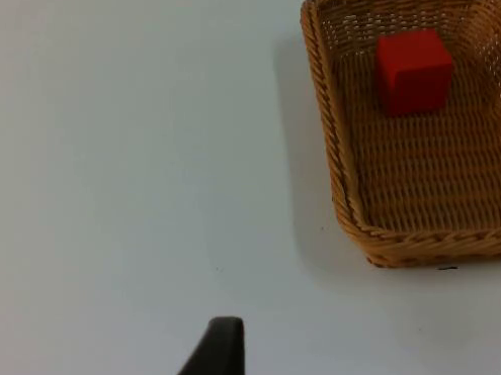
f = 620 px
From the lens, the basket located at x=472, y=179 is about 19.1 inches away.
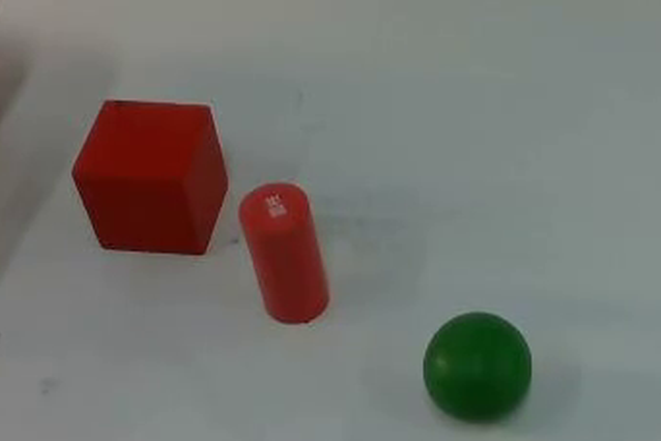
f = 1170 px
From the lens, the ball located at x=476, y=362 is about 17.5 inches away.
